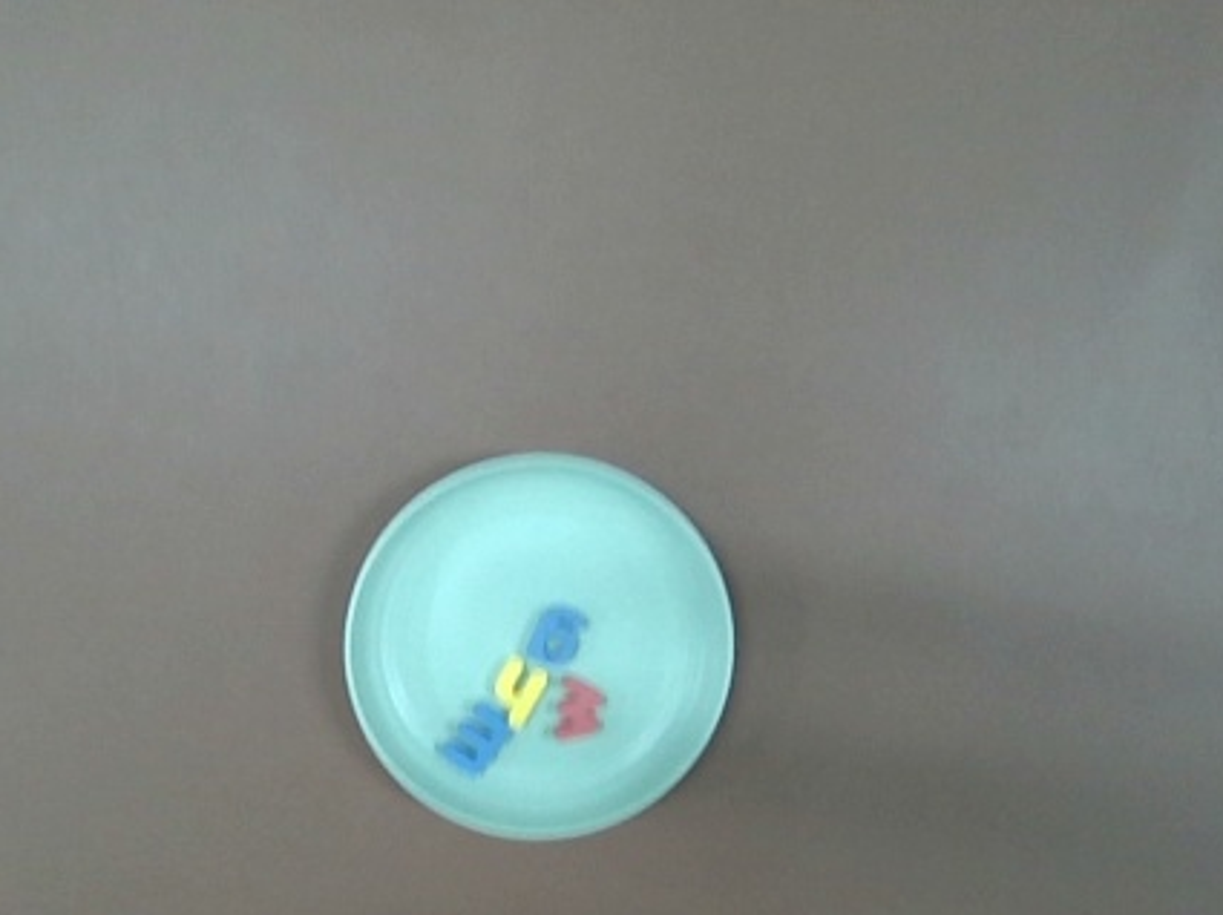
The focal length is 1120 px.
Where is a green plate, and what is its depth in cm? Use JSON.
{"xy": [539, 631], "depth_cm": 59.0}
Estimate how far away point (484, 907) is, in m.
0.62
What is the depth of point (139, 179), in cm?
55.6
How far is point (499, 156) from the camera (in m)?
0.56
